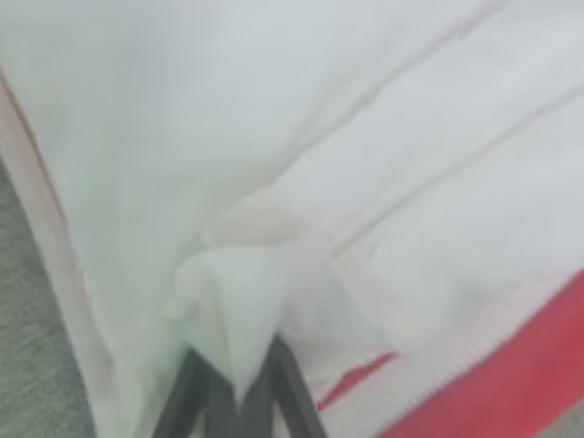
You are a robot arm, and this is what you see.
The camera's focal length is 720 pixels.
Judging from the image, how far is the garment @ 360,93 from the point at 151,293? 46 millimeters
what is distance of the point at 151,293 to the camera 112 millimeters
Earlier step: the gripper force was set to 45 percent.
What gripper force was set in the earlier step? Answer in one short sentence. The gripper force was set to 45 percent.
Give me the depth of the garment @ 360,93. 118 millimeters
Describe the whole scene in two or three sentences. A piece of white fabric with red areas along its edges fills most of the view, lying on a grey, textured surface. Dark gripper fingers at the bottom are at a bunched-up part of the fabric. The picture is rather blurry.
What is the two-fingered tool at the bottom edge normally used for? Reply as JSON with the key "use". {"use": "gripping and moving objects"}
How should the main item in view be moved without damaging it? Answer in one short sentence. Pinch it gently and lift it slowly so it doesn't snag or tear.
